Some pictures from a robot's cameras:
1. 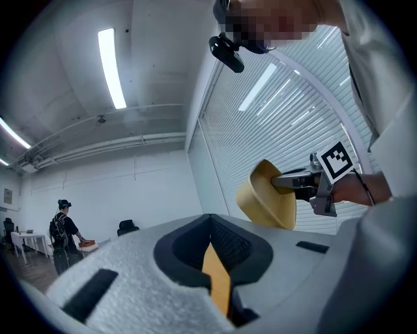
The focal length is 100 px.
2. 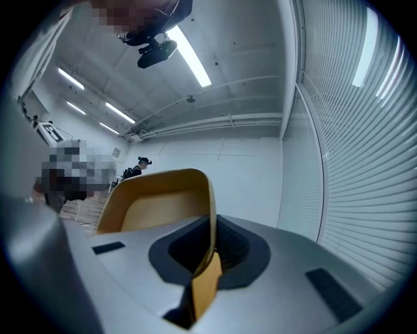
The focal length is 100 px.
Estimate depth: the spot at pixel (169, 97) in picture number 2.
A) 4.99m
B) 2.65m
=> B) 2.65m
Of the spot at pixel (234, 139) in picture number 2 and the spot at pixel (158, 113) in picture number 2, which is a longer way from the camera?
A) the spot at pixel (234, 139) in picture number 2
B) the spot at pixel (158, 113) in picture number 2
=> B) the spot at pixel (158, 113) in picture number 2
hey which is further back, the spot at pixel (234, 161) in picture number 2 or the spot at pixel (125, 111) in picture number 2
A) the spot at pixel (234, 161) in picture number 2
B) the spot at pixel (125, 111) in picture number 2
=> B) the spot at pixel (125, 111) in picture number 2
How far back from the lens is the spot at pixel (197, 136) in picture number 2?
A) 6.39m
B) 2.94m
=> B) 2.94m
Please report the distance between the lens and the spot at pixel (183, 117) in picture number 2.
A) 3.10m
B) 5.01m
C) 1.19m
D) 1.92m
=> A) 3.10m
